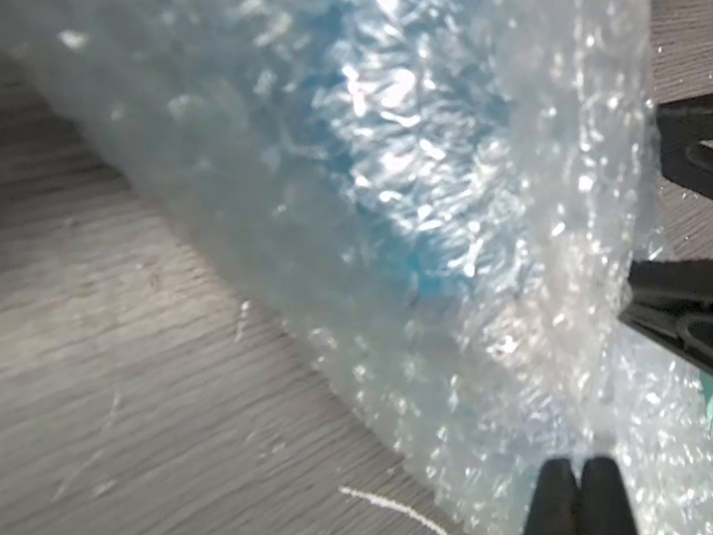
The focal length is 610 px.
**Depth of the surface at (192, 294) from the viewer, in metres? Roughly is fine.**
0.14 m

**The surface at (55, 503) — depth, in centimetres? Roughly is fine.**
14 cm

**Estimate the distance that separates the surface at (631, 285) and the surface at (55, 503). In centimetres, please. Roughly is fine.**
11 cm

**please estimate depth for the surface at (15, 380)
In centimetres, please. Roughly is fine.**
13 cm

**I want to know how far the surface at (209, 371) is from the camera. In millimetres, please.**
146 mm

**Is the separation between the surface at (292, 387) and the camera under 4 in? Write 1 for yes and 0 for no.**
0

